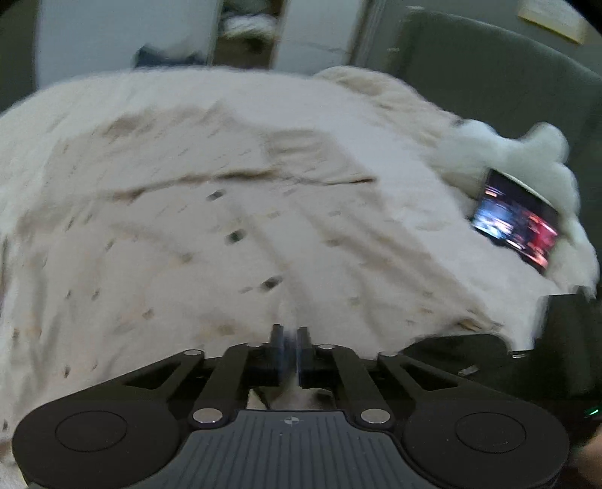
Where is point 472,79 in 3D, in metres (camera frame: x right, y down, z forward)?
(0.766, -0.798, 0.803)

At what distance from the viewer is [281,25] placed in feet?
4.682

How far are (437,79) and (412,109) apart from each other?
0.421 m

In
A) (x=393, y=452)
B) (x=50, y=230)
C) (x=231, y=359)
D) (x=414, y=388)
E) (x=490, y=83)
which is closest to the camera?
(x=393, y=452)

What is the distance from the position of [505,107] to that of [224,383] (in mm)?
1247

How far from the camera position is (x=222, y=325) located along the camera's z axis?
0.207 metres

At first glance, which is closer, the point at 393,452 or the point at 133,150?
the point at 393,452

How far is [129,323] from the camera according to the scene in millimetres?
196

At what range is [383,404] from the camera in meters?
0.065

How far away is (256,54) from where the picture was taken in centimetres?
156.1

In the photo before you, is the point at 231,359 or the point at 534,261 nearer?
the point at 231,359

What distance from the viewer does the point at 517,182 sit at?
42.5 centimetres

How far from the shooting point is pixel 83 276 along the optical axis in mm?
211

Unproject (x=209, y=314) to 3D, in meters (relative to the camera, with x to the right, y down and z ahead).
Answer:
(-0.064, 0.036, 0.213)

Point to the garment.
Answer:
(226, 241)

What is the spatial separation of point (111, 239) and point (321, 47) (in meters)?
2.126

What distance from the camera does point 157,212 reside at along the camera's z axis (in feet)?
0.934

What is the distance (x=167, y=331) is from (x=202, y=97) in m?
0.714
